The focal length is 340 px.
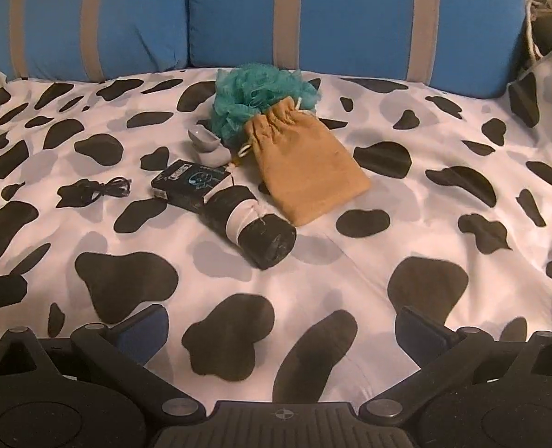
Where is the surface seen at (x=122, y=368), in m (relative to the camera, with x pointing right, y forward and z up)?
(-0.035, 0.069, -0.033)

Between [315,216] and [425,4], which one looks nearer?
[315,216]

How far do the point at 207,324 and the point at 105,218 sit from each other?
177 millimetres

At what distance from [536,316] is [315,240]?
0.698ft

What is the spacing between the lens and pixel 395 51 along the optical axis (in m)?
0.480

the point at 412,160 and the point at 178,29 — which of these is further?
the point at 178,29

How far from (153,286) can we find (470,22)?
572 millimetres

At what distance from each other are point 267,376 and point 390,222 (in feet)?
0.564

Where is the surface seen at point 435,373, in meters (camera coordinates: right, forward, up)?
(0.036, 0.067, -0.034)

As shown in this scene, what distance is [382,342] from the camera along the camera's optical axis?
0.230 metres

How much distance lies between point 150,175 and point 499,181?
405 millimetres

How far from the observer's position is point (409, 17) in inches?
17.46

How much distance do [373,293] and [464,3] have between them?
0.481 meters

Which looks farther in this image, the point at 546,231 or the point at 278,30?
the point at 278,30

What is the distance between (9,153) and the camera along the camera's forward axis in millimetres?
424

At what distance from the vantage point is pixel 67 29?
0.520 meters

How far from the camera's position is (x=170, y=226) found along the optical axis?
0.331 m

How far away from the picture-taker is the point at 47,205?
0.354 metres

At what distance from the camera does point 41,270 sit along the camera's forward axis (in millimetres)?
278

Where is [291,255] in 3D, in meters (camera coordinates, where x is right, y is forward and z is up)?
(0.014, 0.298, -0.027)

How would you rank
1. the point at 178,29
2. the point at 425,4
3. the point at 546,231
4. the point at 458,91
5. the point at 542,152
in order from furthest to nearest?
the point at 178,29 → the point at 458,91 → the point at 425,4 → the point at 542,152 → the point at 546,231

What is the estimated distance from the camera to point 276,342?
243mm

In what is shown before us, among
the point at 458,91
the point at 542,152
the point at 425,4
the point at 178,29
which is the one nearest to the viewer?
the point at 542,152
